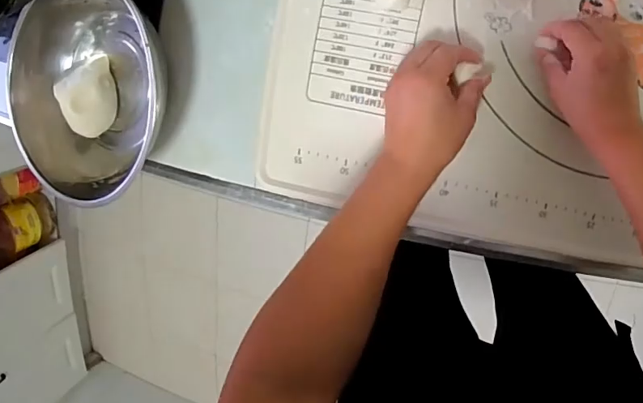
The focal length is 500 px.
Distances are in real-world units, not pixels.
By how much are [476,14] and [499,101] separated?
87mm

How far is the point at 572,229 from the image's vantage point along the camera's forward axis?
0.461m

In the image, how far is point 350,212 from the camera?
15.97 inches

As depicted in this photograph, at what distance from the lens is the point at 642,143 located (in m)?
0.329

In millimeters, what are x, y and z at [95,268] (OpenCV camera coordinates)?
(-906, 276, 1806)

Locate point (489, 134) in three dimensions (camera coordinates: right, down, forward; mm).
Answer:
(163, -64, 459)

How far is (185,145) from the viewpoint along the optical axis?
0.573 meters

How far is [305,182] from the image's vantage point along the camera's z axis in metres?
0.535

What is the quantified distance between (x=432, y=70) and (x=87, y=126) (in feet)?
1.381

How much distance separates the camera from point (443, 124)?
1.286 ft

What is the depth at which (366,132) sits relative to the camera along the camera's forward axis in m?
0.499

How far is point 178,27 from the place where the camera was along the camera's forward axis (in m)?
0.537

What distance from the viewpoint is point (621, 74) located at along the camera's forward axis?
0.329 m

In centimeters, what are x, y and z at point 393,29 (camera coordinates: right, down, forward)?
(6.6, -16.7, 46.1)
